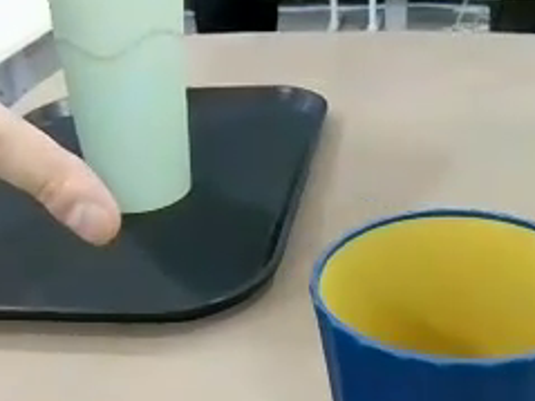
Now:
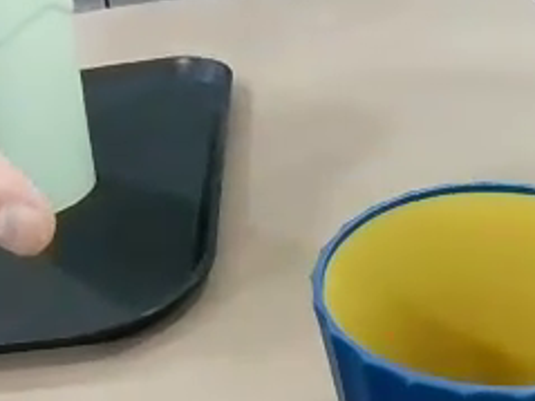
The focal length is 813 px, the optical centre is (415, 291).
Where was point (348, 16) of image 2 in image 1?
[445, 64]
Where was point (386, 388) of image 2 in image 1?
[347, 350]
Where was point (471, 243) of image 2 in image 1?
[461, 258]
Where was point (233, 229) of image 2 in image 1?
[303, 242]
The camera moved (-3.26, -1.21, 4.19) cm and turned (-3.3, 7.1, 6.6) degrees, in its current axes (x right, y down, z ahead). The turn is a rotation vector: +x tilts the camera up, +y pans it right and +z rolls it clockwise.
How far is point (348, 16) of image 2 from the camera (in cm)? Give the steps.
Same point in image 1: (445, 64)
Lens distortion: too large to triangulate
Depth ≈ 70.3 cm
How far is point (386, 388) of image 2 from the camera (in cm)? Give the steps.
Same point in image 1: (347, 350)
Lens distortion: small
Corrected for the turn = (347, 350) rotated by (3.3, -7.1, -6.6) degrees = (249, 317)
Shift in x = 249 - 386 = -137 px
Pixels from centre = 249 - 415 = -166 px
Depth = (focal length · move right - pixels from centre · move ahead) / shift = (813 · (-3.26) - (-166) · 4.19) / (-137) = (-2650.38 - (-695.54)) / (-137) = -1954.84 / (-137) = 14.3 cm
